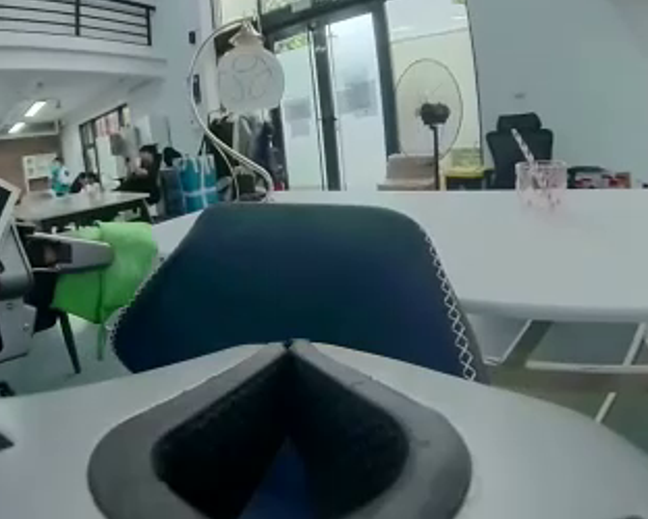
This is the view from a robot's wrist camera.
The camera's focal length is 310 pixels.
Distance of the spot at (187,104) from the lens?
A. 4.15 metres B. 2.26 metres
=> A
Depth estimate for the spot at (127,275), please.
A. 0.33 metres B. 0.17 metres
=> A
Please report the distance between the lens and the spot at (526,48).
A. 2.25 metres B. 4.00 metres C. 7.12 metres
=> A
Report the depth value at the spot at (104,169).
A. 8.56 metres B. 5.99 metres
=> B
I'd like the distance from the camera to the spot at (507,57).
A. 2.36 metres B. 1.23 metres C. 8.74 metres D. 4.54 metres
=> A
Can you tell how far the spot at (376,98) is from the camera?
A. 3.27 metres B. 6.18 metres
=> A
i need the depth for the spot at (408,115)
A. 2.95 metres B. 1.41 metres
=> A
